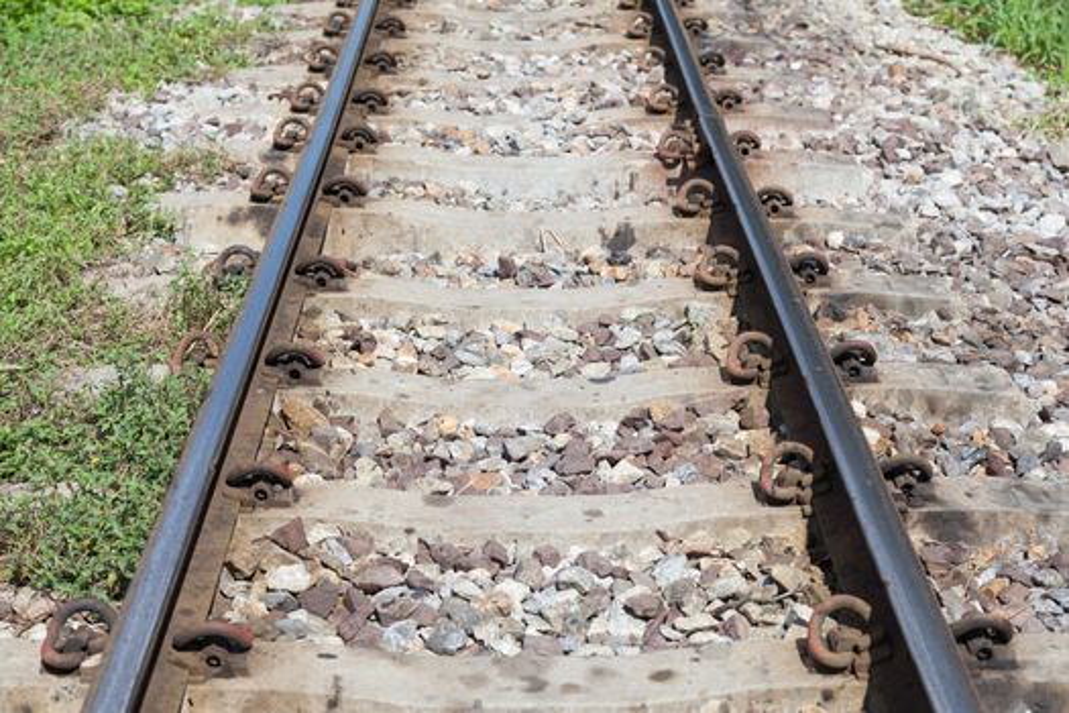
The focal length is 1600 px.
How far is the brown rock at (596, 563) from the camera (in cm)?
357.9
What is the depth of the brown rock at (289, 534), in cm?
362.3
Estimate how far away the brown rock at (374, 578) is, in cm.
352.5
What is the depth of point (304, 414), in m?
4.13
